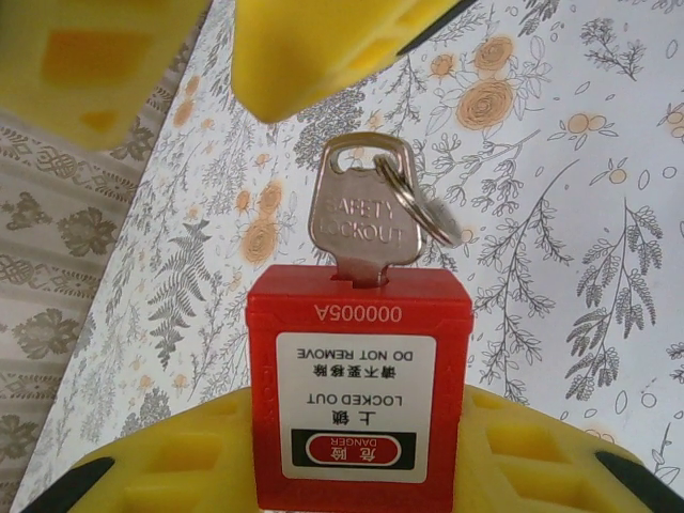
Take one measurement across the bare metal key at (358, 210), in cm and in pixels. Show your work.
Physical size: about 1.6 cm
Edge pixels: (310, 217), (402, 204)
Apparent size = sqrt((402 - 310)^2 + (217 - 204)^2) = 93 px
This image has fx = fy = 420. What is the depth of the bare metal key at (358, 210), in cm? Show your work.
Depth = focal length * physical size / apparent size = 420 * 1.6 / 93 = 7.2 cm
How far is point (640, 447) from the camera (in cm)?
19.2
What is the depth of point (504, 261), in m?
0.252
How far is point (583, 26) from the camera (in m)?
0.265
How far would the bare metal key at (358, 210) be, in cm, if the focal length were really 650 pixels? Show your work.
Depth = focal length * physical size / apparent size = 650 * 1.6 / 93 = 11.2 cm
